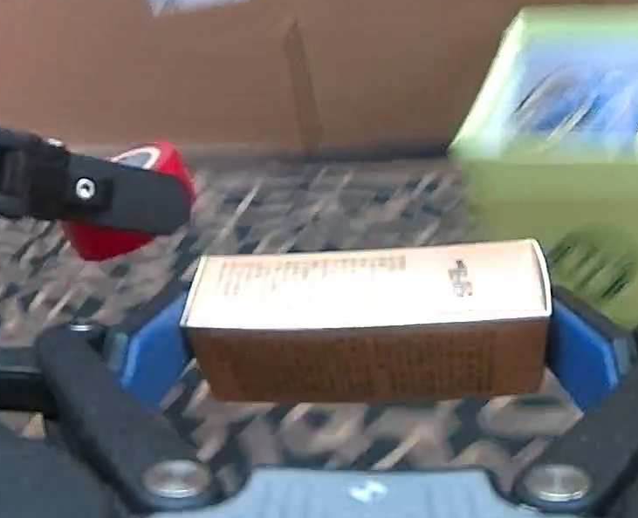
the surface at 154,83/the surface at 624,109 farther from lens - The surface at 154,83
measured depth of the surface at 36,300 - 14 inches
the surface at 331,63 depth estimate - 17 inches
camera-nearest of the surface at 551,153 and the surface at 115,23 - The surface at 551,153
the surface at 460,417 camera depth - 9 inches
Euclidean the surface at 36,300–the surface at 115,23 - 9 inches
